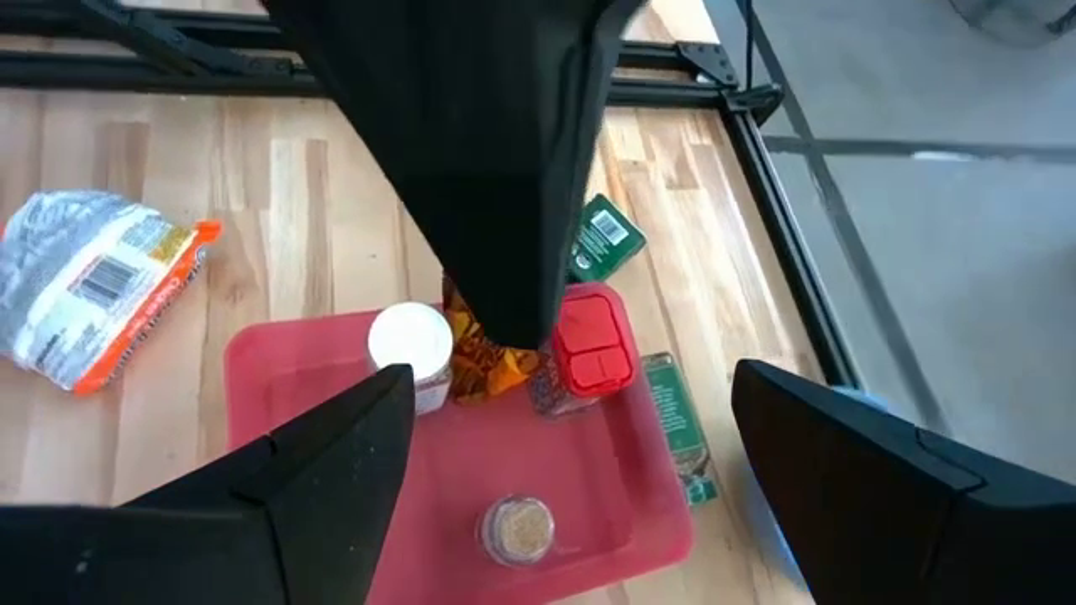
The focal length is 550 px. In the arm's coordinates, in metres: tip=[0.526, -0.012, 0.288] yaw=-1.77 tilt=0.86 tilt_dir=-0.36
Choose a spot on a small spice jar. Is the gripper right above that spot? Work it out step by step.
Small spice jar: pixel (409, 338)
Spot straight below the gripper: (468, 526)
Offset right in the image: about -0.046 m
Offset up in the image: about 0.082 m
Image right, in the arm's axes = (cos(yaw), sin(yaw)) = (cos(-1.77), sin(-1.77)) = (-0.198, -0.980)
Image up, in the arm's axes = (-sin(yaw), cos(yaw)) = (0.980, -0.198)
Move = offset right * image right + offset up * image up = -0.046 * (-0.198, -0.980) + 0.082 * (0.980, -0.198) = (0.089, 0.029) m
Goal = tip + move = (0.526, -0.012) + (0.089, 0.029) = (0.615, 0.017) m
Distance to move = sqrt(0.089^2 + 0.029^2) = 0.094 m
Lined up (within 0.02 m)? 0.094 >= 0.02, so no
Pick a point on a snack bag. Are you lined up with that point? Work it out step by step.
Snack bag: pixel (98, 261)
Spot straight below the gripper: (468, 526)
Offset right in the image: about -0.241 m
Offset up in the image: about 0.140 m
Image right, in the arm's axes = (cos(yaw), sin(yaw)) = (cos(-1.77), sin(-1.77)) = (-0.198, -0.980)
Image up, in the arm's axes = (-sin(yaw), cos(yaw)) = (0.980, -0.198)
Move = offset right * image right + offset up * image up = -0.241 * (-0.198, -0.980) + 0.140 * (0.980, -0.198) = (0.185, 0.208) m
Goal = tip + move = (0.526, -0.012) + (0.185, 0.208) = (0.711, 0.196) m
Distance to move = sqrt(0.185^2 + 0.208^2) = 0.278 m
Lined up (within 0.02 m)? 0.278 >= 0.02, so no
